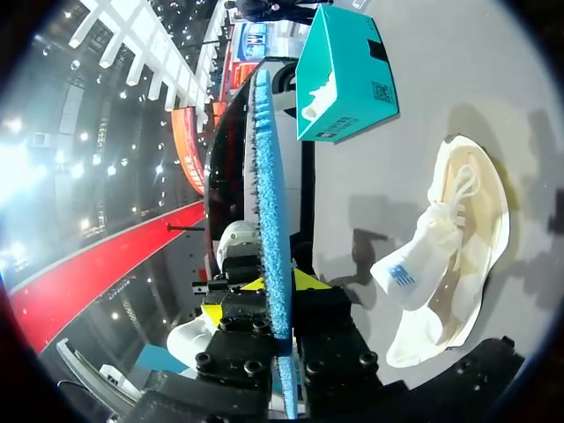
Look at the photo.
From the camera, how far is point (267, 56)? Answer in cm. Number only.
237.3

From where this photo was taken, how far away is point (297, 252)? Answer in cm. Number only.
261.8

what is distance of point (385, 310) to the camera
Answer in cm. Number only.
32.9

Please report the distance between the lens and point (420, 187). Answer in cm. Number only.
25.8

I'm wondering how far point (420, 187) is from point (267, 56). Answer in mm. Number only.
3221

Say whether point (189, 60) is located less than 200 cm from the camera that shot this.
no

